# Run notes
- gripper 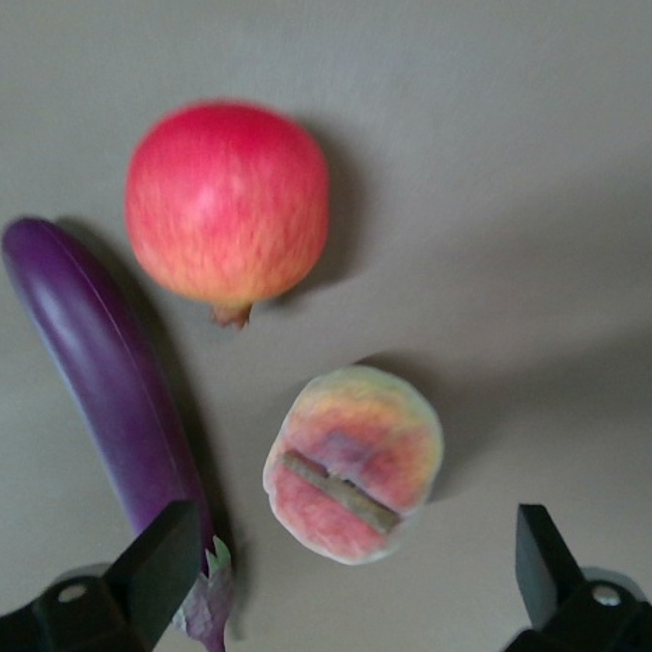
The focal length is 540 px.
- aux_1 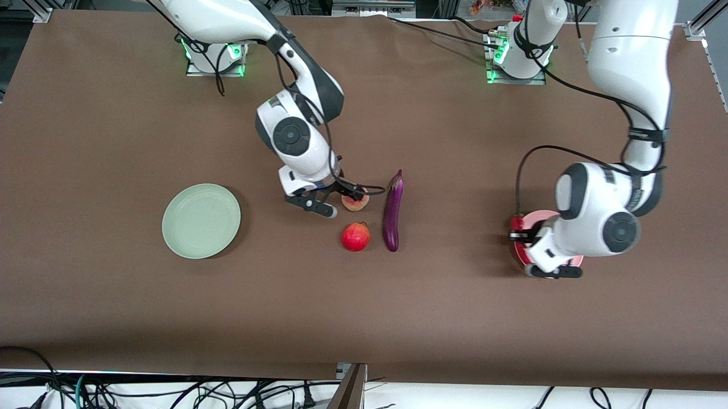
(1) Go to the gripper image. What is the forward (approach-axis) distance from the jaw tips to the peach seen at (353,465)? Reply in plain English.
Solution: The peach seen at (353,465) lies ahead of the gripper tips, along the gripper axis, by 42 millimeters.
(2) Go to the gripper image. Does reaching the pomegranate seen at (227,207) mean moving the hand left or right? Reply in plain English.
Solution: The pomegranate seen at (227,207) lies to the gripper's left.
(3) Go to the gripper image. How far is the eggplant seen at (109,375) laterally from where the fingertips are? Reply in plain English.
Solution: The left/right gap between the gripper fingers and the eggplant seen at (109,375) measures 115 millimeters left.
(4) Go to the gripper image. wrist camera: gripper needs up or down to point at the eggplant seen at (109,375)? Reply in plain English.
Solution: Aiming the end effector at the eggplant seen at (109,375) requires, in the camera image, a move up.
